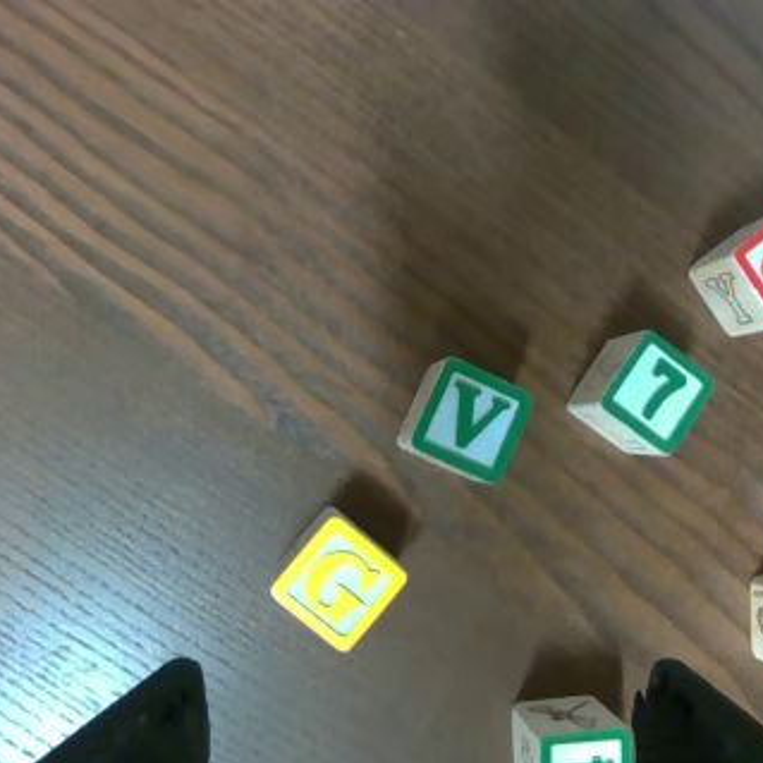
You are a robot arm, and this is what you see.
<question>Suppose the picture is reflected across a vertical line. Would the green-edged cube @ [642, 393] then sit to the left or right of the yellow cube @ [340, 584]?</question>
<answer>Left</answer>
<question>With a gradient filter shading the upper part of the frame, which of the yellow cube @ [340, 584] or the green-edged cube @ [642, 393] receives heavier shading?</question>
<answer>The green-edged cube</answer>
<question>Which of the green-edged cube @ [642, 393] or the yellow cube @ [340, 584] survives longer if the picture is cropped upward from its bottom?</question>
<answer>The green-edged cube</answer>
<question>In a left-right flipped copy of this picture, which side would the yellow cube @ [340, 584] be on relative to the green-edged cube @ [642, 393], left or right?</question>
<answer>Right</answer>
